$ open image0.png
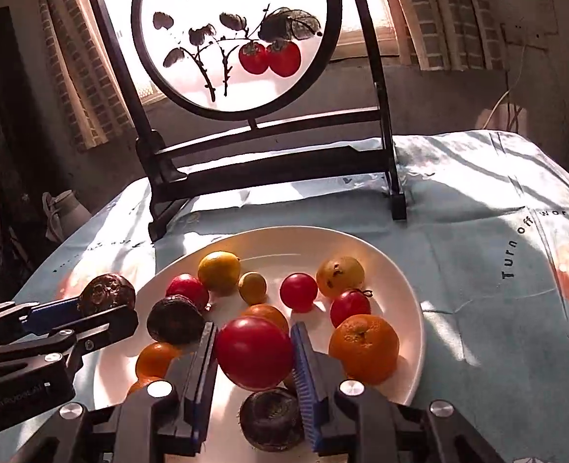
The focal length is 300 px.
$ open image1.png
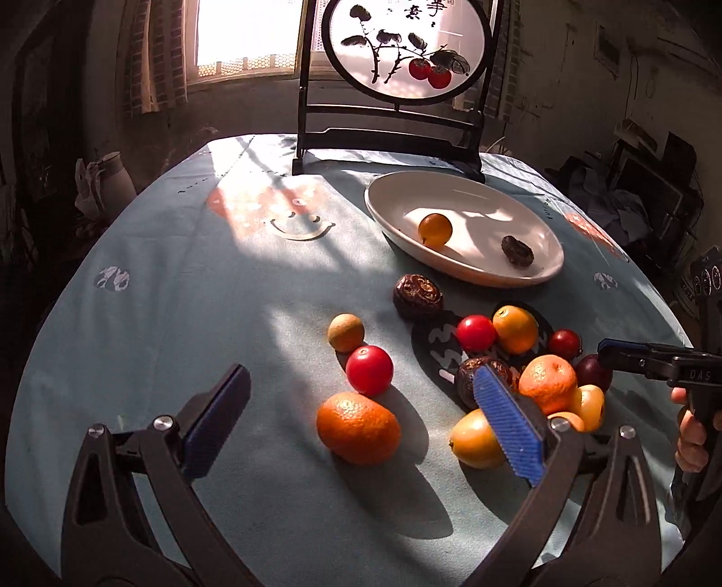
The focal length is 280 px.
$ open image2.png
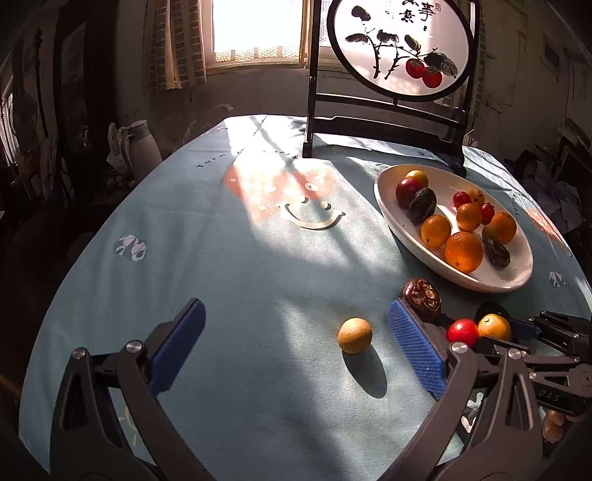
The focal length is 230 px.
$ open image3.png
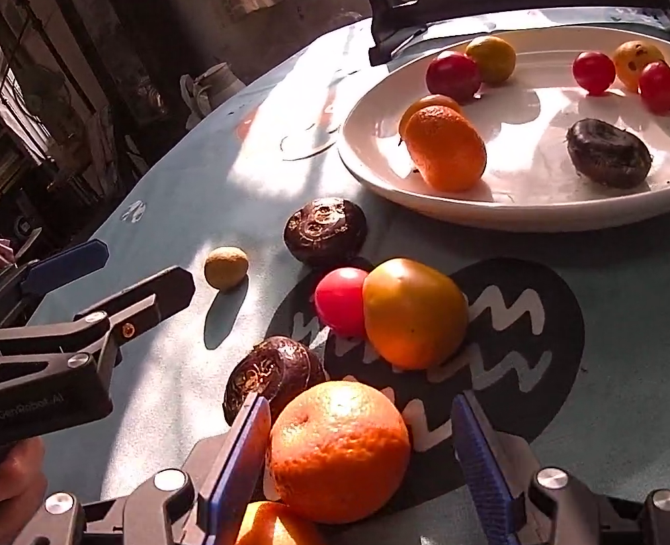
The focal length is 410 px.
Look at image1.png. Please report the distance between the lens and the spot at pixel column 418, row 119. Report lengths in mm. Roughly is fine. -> 448
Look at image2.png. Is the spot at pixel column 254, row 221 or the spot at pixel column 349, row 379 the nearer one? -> spot at pixel column 349, row 379
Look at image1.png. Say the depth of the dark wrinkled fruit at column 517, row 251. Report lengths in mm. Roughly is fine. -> 270
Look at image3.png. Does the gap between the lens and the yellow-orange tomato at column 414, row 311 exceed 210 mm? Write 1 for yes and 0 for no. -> 0
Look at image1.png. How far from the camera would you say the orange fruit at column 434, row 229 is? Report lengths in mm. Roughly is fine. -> 267
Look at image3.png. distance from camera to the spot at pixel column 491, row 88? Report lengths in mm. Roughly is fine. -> 276
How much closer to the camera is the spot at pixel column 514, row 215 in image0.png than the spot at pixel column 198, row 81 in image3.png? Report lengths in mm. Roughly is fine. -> 727
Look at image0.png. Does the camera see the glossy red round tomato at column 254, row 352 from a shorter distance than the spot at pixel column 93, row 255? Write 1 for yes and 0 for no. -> 1
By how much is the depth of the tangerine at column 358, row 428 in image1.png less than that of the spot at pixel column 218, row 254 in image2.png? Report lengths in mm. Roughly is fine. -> 95
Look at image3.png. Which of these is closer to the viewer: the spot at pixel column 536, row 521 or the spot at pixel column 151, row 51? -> spot at pixel column 536, row 521
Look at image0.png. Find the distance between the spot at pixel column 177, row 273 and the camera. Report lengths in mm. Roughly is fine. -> 297
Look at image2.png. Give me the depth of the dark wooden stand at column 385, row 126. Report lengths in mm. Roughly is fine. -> 414
